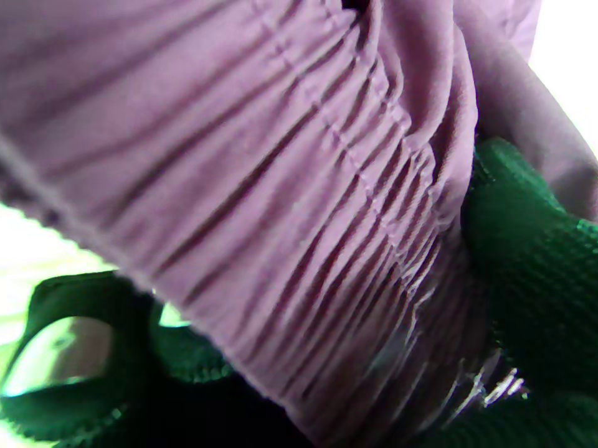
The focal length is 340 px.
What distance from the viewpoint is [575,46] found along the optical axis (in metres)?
0.240

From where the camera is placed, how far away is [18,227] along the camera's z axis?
30.9 cm

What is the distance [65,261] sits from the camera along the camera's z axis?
39.6 centimetres

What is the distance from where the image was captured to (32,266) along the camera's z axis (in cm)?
39.0

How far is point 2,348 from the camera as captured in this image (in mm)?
540
